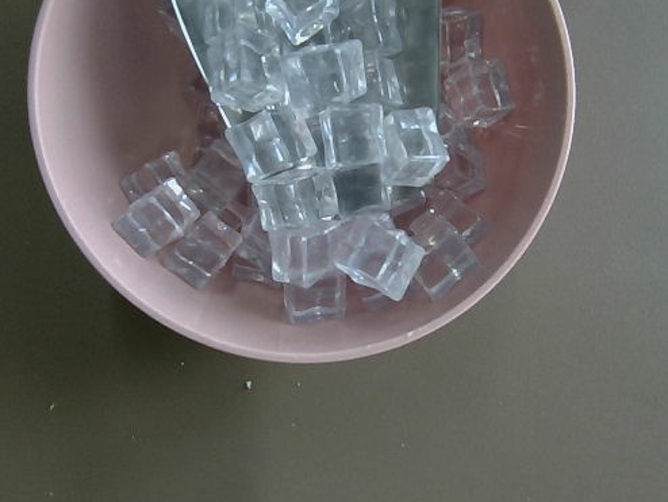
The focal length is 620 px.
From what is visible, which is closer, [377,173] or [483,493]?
[377,173]

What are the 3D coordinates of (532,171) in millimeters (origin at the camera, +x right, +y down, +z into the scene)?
(79, -32, 248)

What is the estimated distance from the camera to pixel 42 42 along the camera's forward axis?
227 millimetres

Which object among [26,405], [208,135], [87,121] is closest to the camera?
[87,121]

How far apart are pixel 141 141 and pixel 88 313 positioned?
0.095 metres

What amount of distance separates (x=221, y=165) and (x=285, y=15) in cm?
7.0

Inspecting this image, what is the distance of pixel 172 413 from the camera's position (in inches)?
12.58

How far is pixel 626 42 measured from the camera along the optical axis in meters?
0.328

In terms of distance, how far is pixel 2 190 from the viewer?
0.322 meters

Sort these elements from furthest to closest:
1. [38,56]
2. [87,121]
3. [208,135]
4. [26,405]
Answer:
[26,405] > [208,135] > [87,121] > [38,56]

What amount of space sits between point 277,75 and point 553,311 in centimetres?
19.0

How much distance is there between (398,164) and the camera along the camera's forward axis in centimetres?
22.8

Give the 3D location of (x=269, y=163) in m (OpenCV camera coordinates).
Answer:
(-0.024, -0.033, 0.237)

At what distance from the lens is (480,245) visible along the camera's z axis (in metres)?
0.252

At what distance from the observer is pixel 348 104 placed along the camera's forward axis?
23.0cm

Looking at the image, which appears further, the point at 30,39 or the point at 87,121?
the point at 30,39

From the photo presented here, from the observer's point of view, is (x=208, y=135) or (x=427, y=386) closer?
(x=208, y=135)

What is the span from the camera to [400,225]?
0.271 meters

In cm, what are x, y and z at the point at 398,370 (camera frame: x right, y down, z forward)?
(3.3, 6.1, 32.2)

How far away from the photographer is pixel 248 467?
319 millimetres

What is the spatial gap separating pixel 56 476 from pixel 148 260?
0.140 metres

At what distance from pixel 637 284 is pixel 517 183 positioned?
0.116 meters

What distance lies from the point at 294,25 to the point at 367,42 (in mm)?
29
